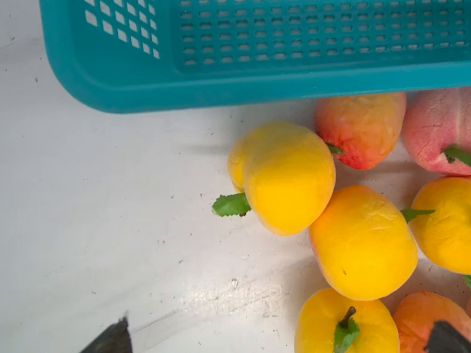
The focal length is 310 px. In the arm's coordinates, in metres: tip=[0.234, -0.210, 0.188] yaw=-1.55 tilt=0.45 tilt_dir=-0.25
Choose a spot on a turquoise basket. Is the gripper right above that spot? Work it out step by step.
Turquoise basket: at (262, 0)
Where the gripper would land: (243, 214)
Error right in the picture ~ 0.018 m
Error up in the picture ~ 0.172 m
Picture right, in the arm's axes = (cos(yaw), sin(yaw)) = (cos(-1.55), sin(-1.55)) = (0.021, -1.000)
Picture up, in the arm's axes = (-sin(yaw), cos(yaw)) = (1.000, 0.021)
Move = error right * picture right + error up * picture up = 0.018 * (0.021, -1.000) + 0.172 * (1.000, 0.021) = (0.172, -0.014) m
Goal = tip + move = (0.234, -0.210) + (0.172, -0.014) = (0.406, -0.224) m
Length of the move = sqrt(0.172**2 + (-0.014)**2) = 0.173 m
Lined up (within 0.02 m)? 0.173 >= 0.02, so no
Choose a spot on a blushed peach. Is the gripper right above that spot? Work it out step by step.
Blushed peach: at (356, 122)
Where the gripper would land: (243, 214)
Error right in the picture ~ 0.073 m
Error up in the picture ~ 0.070 m
Picture right, in the arm's axes = (cos(yaw), sin(yaw)) = (cos(-1.55), sin(-1.55)) = (0.021, -1.000)
Picture up, in the arm's axes = (-sin(yaw), cos(yaw)) = (1.000, 0.021)
Move = error right * picture right + error up * picture up = 0.073 * (0.021, -1.000) + 0.070 * (1.000, 0.021) = (0.072, -0.072) m
Goal = tip + move = (0.234, -0.210) + (0.072, -0.072) = (0.306, -0.282) m
Length of the move = sqrt(0.072**2 + (-0.072)**2) = 0.102 m
Lined up (within 0.02 m)? 0.102 >= 0.02, so no
